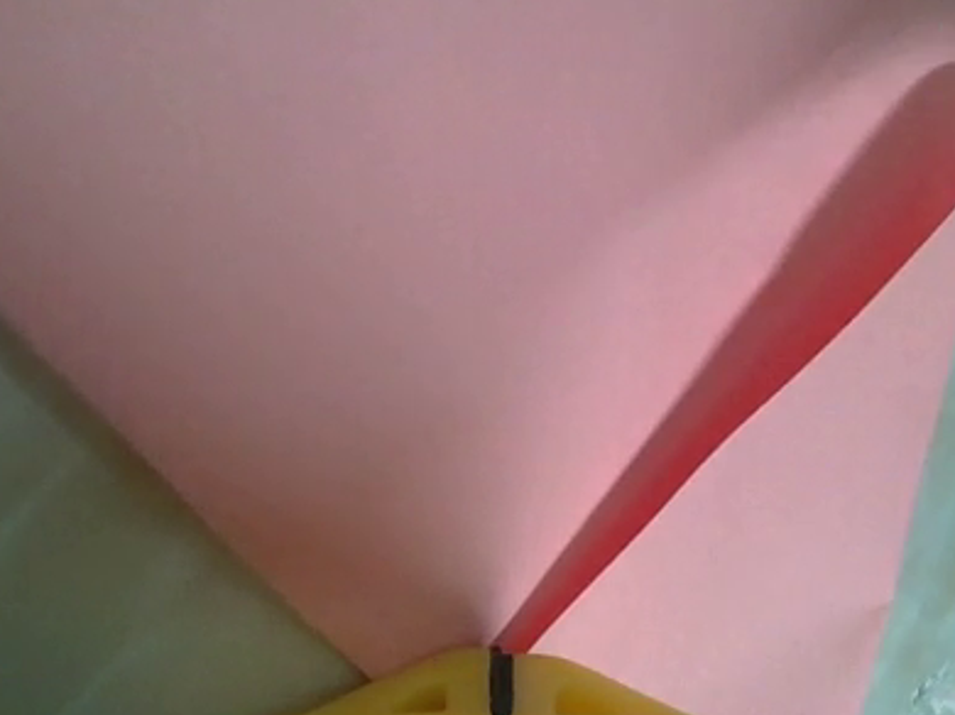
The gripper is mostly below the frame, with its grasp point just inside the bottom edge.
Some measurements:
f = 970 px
- What two moves in the plane normal to the approach direction would put the TCP in line with the pink paper located at (383, 118)?
Options: left: 0.8 centimeters / down: 5.7 centimeters | left: 0.8 centimeters / up: 5.7 centimeters
- left: 0.8 centimeters / up: 5.7 centimeters
